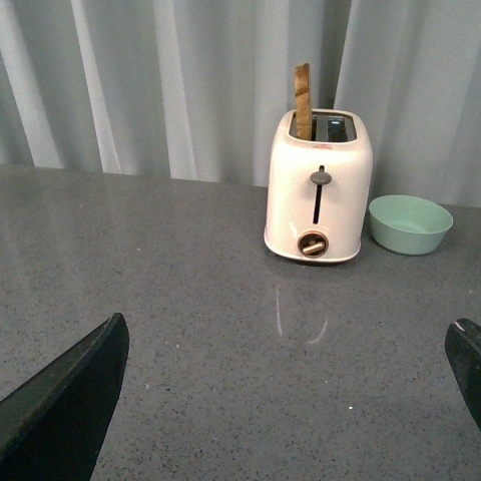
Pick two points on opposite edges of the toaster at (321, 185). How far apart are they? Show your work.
Real size ≈ 12.3 cm
Opposite edges: (268, 181), (368, 190)
Size in pixels = √((368 - 268)² + (190 - 181)²) = 100 px
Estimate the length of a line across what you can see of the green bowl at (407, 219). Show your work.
Real size ≈ 11.4 cm
Opposite edges: (371, 225), (452, 225)
Size in pixels = 452 - 371 = 81 px
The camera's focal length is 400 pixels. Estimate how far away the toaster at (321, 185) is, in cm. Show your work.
Depth = focal length × real size / size in pixels = 400 × 12.3 / 100 = 49.2 cm
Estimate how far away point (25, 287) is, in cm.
50.8
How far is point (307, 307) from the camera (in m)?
0.478
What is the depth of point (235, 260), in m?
0.561
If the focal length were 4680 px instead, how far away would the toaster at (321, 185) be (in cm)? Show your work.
Depth = focal length × real size / size in pixels = 4680 × 12.3 / 100 = 575.6 cm
